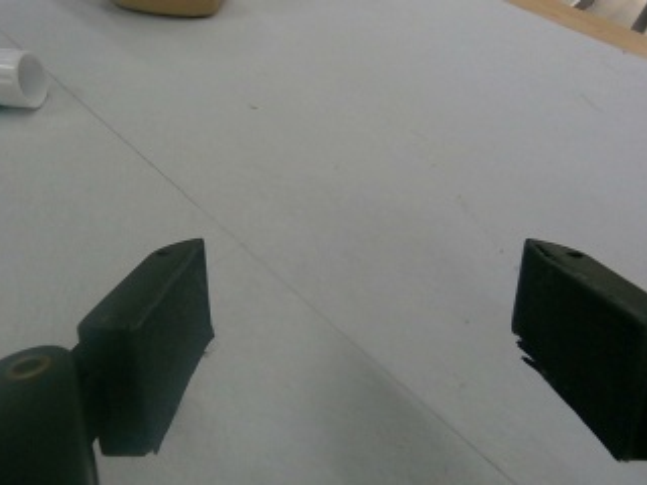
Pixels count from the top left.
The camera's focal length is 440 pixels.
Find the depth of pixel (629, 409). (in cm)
6.9

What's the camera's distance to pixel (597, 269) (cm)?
8.2

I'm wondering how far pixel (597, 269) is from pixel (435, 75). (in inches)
8.1

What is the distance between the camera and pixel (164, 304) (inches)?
3.0

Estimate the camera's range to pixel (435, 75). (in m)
0.259

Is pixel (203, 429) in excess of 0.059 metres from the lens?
Yes.

